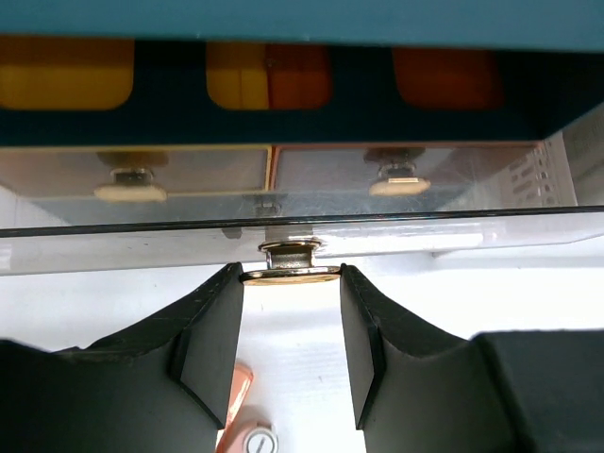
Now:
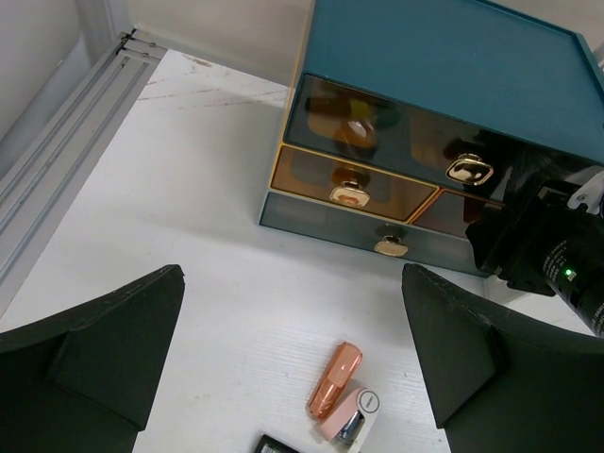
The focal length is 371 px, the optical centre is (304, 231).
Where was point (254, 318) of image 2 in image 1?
hidden
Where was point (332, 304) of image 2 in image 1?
hidden
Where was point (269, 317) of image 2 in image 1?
hidden
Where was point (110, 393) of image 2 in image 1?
on the gripper
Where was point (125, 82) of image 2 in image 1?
out of view
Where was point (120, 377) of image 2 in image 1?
on the gripper
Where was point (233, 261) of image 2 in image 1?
[55, 290]
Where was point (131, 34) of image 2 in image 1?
out of view
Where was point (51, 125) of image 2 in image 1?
out of view
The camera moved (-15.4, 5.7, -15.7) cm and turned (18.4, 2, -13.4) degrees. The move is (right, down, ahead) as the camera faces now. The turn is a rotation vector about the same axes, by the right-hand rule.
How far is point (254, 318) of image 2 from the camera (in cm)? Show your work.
Match in image 1: hidden, so can't triangulate
Depth by eye: about 40.9 cm
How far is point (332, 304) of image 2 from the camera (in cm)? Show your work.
Match in image 1: hidden, so can't triangulate
Depth by eye: about 44.1 cm
